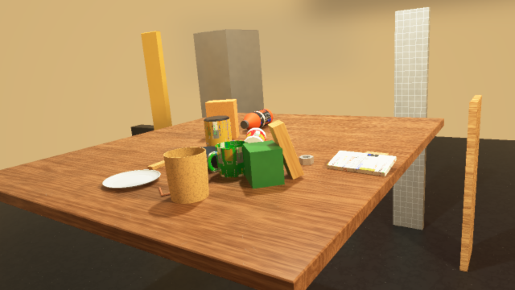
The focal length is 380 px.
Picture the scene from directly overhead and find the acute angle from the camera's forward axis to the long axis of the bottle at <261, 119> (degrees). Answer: 30
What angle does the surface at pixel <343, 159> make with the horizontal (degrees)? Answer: 14
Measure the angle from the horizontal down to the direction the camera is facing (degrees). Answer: 13
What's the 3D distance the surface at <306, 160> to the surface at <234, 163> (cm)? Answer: 18.5
